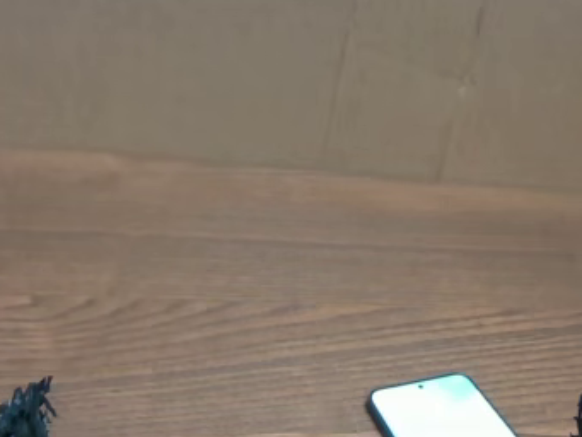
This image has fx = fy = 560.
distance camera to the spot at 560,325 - 43.7 cm
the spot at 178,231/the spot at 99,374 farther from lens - the spot at 178,231
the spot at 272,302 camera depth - 41.1 cm
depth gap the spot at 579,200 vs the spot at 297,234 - 17.6 cm
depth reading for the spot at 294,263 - 46.2 cm
